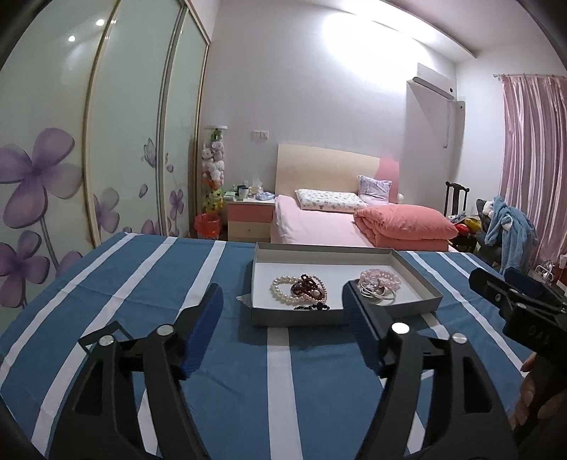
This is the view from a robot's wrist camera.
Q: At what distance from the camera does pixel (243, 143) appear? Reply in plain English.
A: Approximately 2.16 metres.
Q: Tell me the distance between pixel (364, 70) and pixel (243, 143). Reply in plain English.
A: It's about 1.71 metres.
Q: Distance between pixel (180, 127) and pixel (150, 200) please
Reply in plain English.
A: roughly 0.75 metres
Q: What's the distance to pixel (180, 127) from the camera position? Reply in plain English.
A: Maybe 1.61 metres.
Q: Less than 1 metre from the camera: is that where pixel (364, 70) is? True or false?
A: False.
